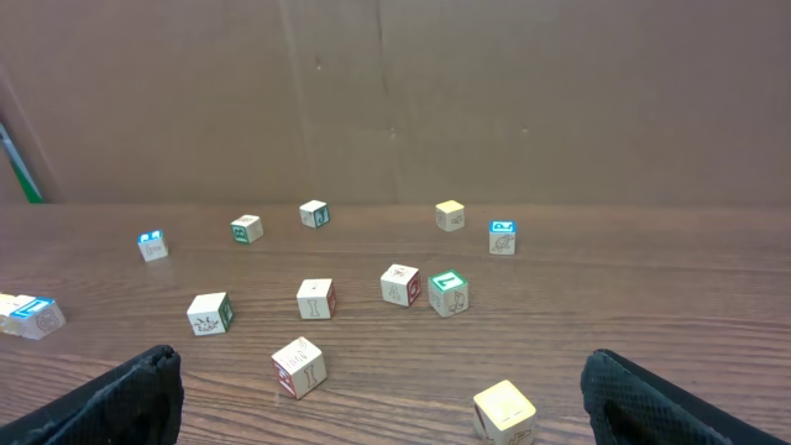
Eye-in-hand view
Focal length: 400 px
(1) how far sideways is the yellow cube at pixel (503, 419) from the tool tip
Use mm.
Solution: right: 69 millimeters
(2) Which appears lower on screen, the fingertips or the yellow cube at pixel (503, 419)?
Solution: the yellow cube at pixel (503, 419)
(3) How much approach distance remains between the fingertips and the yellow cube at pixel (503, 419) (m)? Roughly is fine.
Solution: 0.10 meters
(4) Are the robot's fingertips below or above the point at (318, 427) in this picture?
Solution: above
